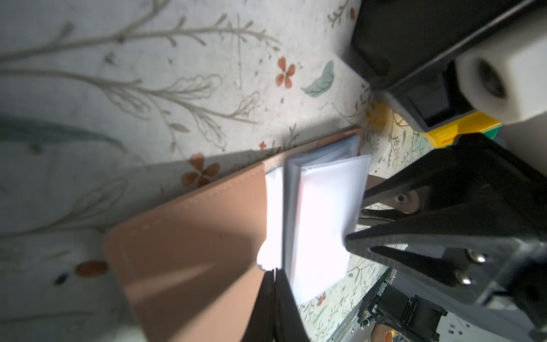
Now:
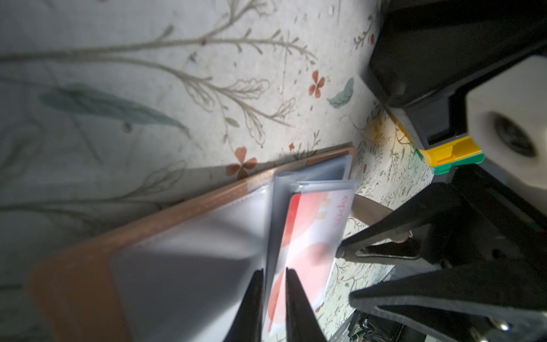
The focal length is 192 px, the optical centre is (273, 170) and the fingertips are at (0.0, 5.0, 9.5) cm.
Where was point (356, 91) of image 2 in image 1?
[338, 75]
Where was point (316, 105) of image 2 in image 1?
[288, 96]
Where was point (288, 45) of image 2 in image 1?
[239, 32]
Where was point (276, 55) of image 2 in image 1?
[226, 45]
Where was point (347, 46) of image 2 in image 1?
[319, 24]
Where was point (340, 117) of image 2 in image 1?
[321, 106]
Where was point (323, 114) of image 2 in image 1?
[298, 106]
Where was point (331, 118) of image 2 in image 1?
[309, 108]
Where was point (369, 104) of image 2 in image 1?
[357, 88]
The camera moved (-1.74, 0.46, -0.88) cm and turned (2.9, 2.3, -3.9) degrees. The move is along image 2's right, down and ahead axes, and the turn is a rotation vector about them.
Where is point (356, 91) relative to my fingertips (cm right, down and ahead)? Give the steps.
In image 1: (338, 75)
Lens distortion: small
With the camera's turn undone = (338, 75) rotated by (-2.9, -2.3, 3.9) degrees = (334, 92)
Shift in x = 334 − 356 = -22 px
Pixels from centre = 334 − 273 = 61 px
Depth = (focal length × move right − pixels from centre × move ahead) ÷ shift = (192 × (-1.74) − 61 × (-0.88)) ÷ (-22) = (-334.08 − (-53.68)) ÷ (-22) = -280.4 ÷ (-22) = 12.7 cm
Right of the camera ≈ 5.5 cm
Down from the camera ≈ -5.0 cm
Offset = (right, down, depth) − fingertips = (5.5, -5.0, 12.7) − (0.0, 5.0, 9.5) = (5.5, -10.0, 3.2) cm
Is that point where the fingertips would close? no
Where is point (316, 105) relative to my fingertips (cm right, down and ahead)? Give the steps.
In image 1: (288, 96)
Lens distortion: small
With the camera's turn undone = (288, 96) rotated by (-2.9, -2.3, 3.9) degrees = (285, 108)
Shift in x = 285 − 316 = -31 px
Pixels from centre = 285 − 273 = 12 px
Depth = (focal length × move right − pixels from centre × move ahead) ÷ shift = (192 × (-1.74) − 12 × (-0.88)) ÷ (-31) = (-334.08 − (-10.56)) ÷ (-31) = -323.52 ÷ (-31) = 10.4 cm
Right of the camera ≈ 2.3 cm
Down from the camera ≈ -3.3 cm
Offset = (right, down, depth) − fingertips = (2.3, -3.3, 10.4) − (0.0, 5.0, 9.5) = (2.3, -8.3, 0.9) cm
Is that point where the fingertips would close? no
